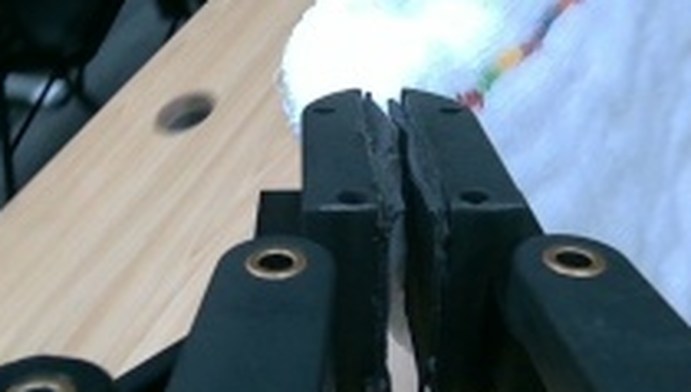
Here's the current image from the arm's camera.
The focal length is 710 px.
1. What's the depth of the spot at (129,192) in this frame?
504 mm.
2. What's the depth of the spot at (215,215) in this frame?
465 mm.
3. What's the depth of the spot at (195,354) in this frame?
62 mm.
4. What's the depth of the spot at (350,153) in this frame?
94 mm.
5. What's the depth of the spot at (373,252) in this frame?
85 mm.
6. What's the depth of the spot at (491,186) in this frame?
85 mm.
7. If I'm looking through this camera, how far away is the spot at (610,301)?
69 mm.
